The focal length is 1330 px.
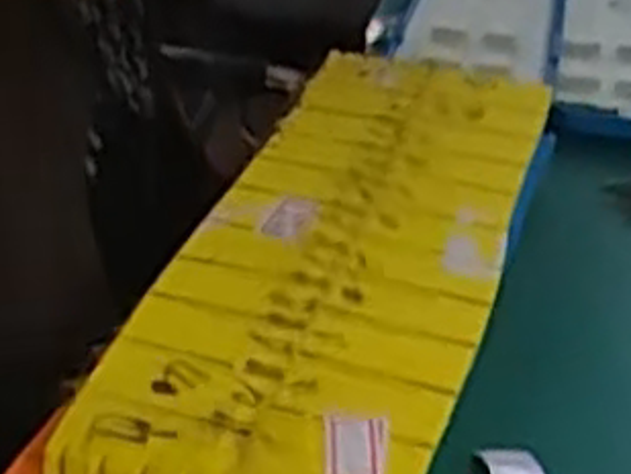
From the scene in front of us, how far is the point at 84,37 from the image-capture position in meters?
0.776

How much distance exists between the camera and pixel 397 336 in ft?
1.379

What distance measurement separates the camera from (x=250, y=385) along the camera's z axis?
1.270ft

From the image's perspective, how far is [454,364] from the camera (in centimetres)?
41.6

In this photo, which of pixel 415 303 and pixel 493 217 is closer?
pixel 415 303

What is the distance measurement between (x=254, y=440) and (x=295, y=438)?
0.040ft

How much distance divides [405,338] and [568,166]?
0.808ft

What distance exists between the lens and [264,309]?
0.422 metres

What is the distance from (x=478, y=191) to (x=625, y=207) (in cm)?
12.4

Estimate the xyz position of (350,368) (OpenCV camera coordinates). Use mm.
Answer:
(10, 40, 403)

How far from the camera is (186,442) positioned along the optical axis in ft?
1.170

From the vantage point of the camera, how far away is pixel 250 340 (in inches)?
15.99

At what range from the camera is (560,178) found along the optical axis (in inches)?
24.74

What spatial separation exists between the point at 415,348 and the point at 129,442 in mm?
102

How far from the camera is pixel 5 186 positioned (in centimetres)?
77.5

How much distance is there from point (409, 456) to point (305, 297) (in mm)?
85

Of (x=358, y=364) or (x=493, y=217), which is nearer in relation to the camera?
(x=358, y=364)

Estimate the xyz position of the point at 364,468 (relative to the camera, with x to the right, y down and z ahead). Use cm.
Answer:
(1.3, 6.2, 35.7)

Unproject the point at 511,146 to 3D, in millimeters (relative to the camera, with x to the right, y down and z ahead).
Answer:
(79, -37, 566)

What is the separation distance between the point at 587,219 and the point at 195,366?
10.72 inches
